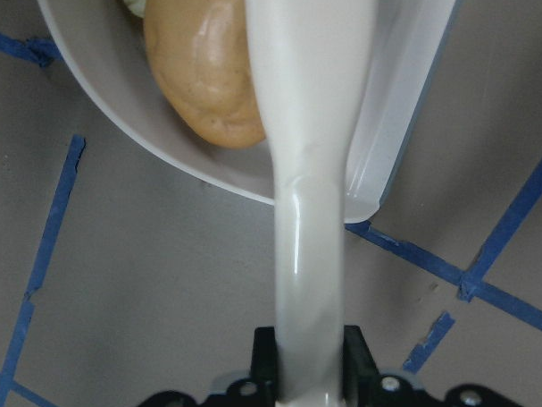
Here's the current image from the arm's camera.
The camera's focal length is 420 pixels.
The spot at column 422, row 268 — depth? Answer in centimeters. 23.0 cm
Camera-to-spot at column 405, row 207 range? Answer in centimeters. 22.3 cm
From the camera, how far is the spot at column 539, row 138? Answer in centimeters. 20.1 cm
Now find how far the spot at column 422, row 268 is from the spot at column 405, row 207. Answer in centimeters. 3.7 cm
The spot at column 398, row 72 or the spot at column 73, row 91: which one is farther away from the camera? the spot at column 73, row 91
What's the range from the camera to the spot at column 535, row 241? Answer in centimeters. 21.5 cm
